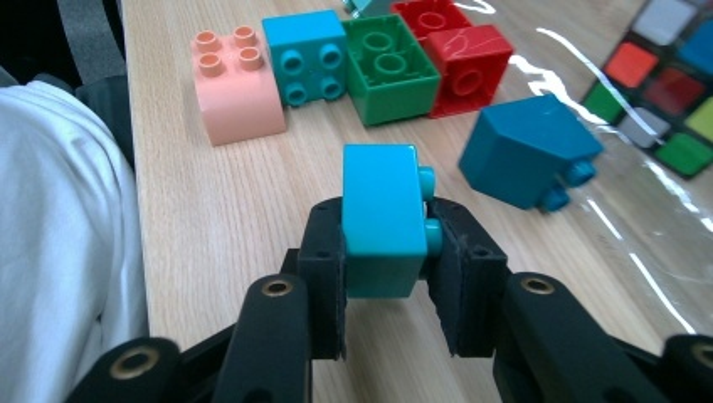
Give me the range from the camera to the green brick seen at (389, 73). -> Roughly 15 centimetres.
Is the dark blue wedge seen at (528, 150) more remote from the camera than the pink brick seen at (236, 84)? -> No.
i need the depth for the red brick seen at (458, 54) -> Roughly 14 centimetres.
Distance from the blue brick seen at (310, 54) to the red brick seen at (458, 54)? -> Roughly 6 centimetres.
